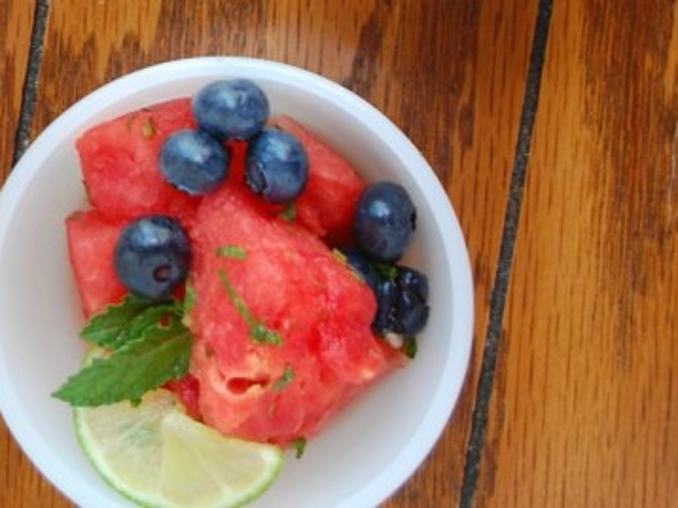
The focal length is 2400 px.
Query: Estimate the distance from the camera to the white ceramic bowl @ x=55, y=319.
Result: Around 0.570 meters.
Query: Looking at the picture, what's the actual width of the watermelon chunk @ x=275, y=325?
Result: Around 0.042 meters.
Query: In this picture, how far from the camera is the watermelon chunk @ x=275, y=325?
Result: Around 0.528 meters.
